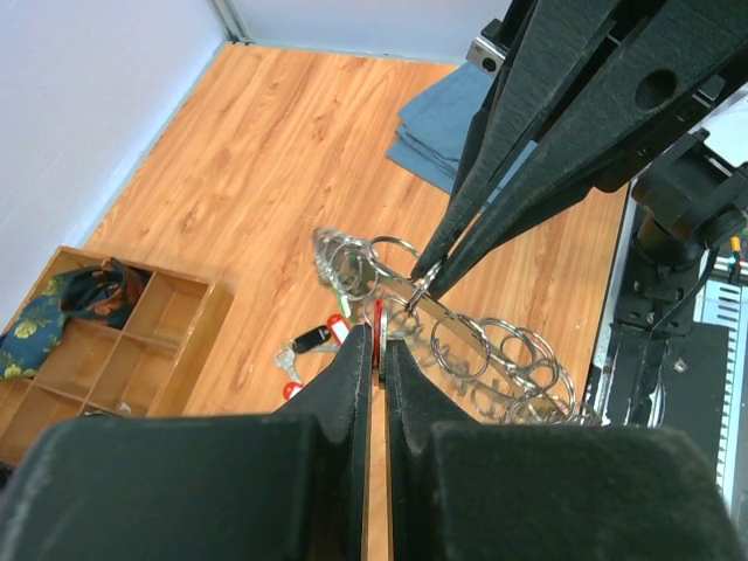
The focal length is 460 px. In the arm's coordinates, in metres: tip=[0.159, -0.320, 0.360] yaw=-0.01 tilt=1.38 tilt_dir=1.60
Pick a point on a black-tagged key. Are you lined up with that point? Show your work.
Black-tagged key: pixel (320, 333)
Spot straight below the gripper: (455, 470)
Error right in the picture ≈ -0.146 m
Error up in the picture ≈ 0.149 m
Picture right, in the arm's axes = (cos(yaw), sin(yaw)) = (cos(-0.01), sin(-0.01)) = (1.000, -0.010)
Picture up, in the arm's axes = (-sin(yaw), cos(yaw)) = (0.010, 1.000)
Move = error right × picture right + error up × picture up = -0.146 × (1.000, -0.010) + 0.149 × (0.010, 1.000) = (-0.145, 0.150) m
New position = tip + move = (0.159, -0.320) + (-0.145, 0.150) = (0.014, -0.170) m
Length of the move = √((-0.145)² + 0.150²) = 0.209 m
Lined up (within 0.02 m)? 0.209 ≥ 0.02, so no
